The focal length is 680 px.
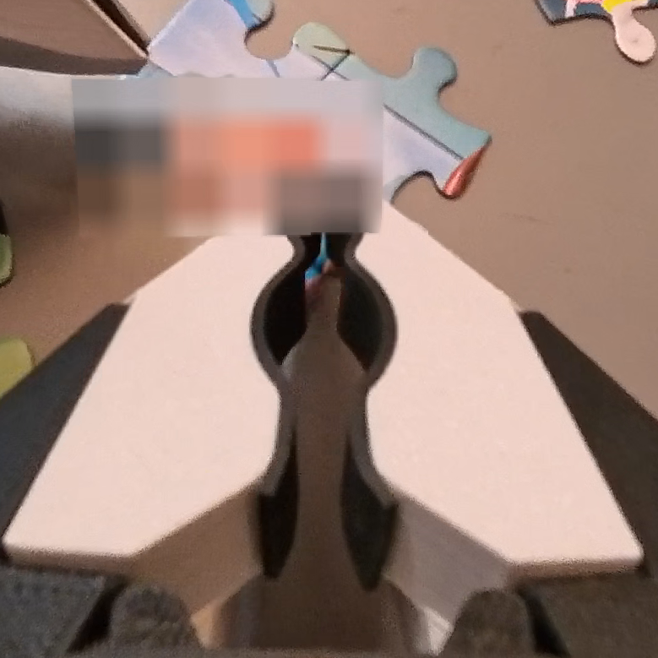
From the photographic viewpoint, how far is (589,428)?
0.079 m

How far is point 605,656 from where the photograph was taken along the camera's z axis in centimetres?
6.1

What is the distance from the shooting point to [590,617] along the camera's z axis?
6.4cm

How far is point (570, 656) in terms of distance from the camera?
62 millimetres

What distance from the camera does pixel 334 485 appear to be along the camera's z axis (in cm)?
15.3

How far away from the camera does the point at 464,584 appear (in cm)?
7.2

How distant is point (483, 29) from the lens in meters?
0.186

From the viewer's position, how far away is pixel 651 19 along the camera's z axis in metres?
0.194

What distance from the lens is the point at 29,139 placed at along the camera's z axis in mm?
160
